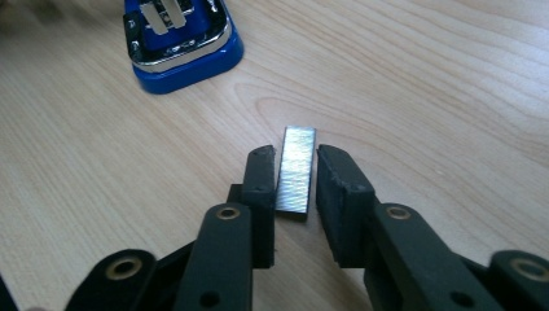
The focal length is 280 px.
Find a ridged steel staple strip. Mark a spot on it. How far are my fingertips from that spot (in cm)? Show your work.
Where the fingertips would meet: pixel (296, 171), depth ≈ 11.2 cm
Ridged steel staple strip: pixel (295, 170), depth ≈ 9.7 cm
Forward = object depth - fingertip depth = 9.7 - 11.2 = -1.5 cm
Right of the fingertips ≈ -0.1 cm
Down from the fingertips ≈ -0.1 cm
Distance = sqrt(forward^2 + right^2 + down^2) = sqrt((-1.5)^2 + (-0.1)^2 + (-0.1)^2) = 1.5 cm
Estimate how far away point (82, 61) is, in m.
0.165
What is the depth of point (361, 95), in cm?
13.0
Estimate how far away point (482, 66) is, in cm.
12.9
